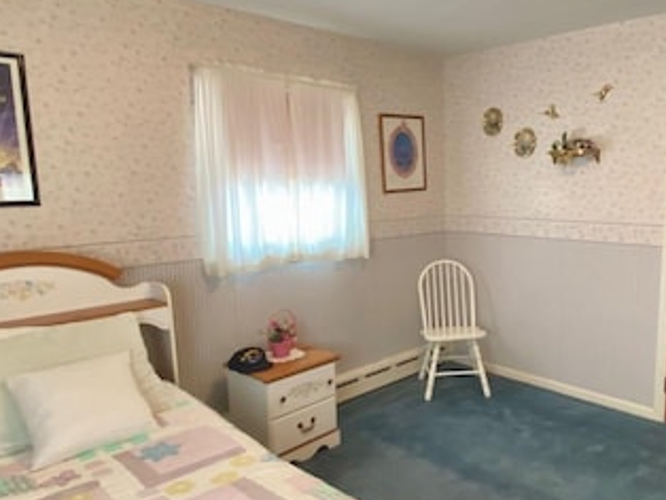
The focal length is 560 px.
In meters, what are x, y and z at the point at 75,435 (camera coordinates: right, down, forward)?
(-0.85, 0.64, 2.07)

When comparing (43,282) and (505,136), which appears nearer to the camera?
(43,282)

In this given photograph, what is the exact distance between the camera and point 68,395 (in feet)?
7.05

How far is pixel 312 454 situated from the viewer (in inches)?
118

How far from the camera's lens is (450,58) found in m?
4.06

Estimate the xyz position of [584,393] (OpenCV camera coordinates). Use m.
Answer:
(1.67, 0.95, 3.44)

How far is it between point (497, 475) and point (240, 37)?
2.63 m

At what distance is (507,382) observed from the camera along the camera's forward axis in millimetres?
3848

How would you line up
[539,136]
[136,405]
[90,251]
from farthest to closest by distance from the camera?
[539,136], [90,251], [136,405]

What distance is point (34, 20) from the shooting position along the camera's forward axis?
2635 mm

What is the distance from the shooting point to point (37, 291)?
2592mm

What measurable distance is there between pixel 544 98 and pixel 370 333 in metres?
1.95

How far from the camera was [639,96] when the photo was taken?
2.99 meters

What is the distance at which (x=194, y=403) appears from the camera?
2.42 meters

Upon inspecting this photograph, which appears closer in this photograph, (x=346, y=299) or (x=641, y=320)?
(x=641, y=320)

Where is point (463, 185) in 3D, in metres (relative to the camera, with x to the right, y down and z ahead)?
(1.00, -0.48, 4.09)

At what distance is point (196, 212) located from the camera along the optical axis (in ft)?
10.1

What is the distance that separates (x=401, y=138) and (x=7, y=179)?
228 cm

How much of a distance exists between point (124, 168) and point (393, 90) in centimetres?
182

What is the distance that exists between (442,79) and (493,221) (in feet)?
3.68

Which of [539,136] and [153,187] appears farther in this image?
[539,136]

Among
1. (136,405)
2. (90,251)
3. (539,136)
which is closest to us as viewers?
(136,405)

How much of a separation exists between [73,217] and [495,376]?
9.36 feet
